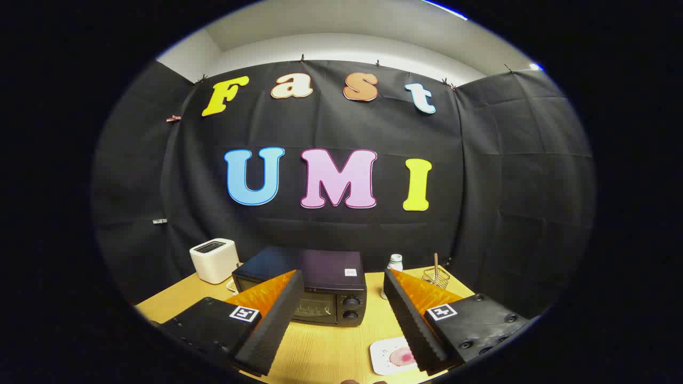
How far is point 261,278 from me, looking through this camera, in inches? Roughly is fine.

The depth of point 261,278 is 13 inches.

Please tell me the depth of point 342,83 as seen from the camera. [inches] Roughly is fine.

The z-distance from the camera to point 342,83 is 32 inches.

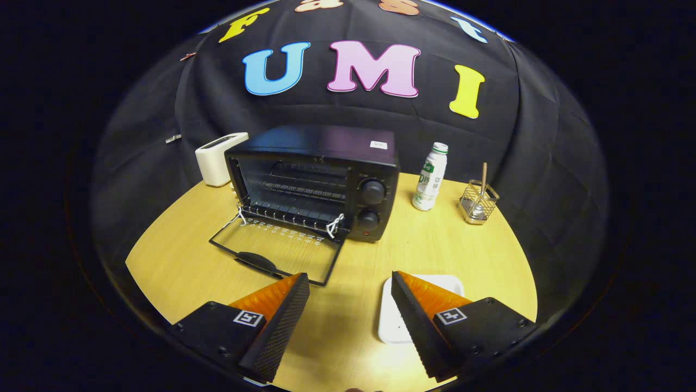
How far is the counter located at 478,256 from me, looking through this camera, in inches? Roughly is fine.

The depth of the counter located at 478,256 is 12 inches.

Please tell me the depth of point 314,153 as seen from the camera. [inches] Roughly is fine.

The z-distance from the camera to point 314,153 is 10 inches.

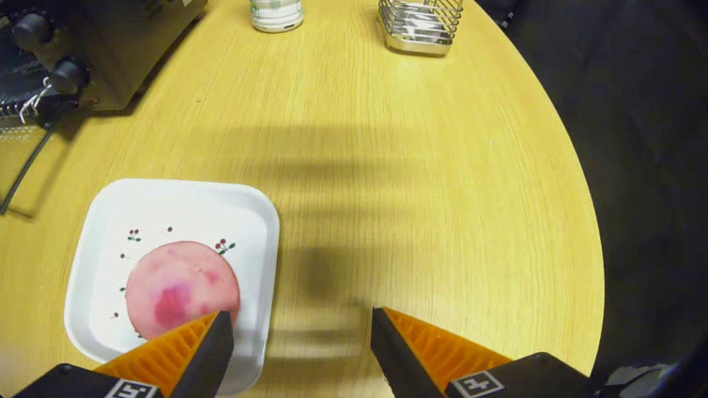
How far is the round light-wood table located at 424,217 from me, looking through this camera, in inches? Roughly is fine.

The depth of the round light-wood table located at 424,217 is 8 inches.

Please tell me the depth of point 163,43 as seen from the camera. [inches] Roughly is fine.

The z-distance from the camera to point 163,43 is 10 inches.

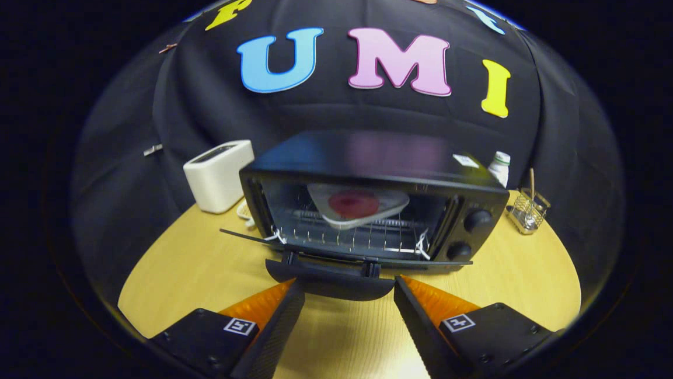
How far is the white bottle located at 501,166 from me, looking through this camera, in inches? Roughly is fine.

The depth of the white bottle located at 501,166 is 11 inches.

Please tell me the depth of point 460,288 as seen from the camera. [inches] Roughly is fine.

The z-distance from the camera to point 460,288 is 9 inches.

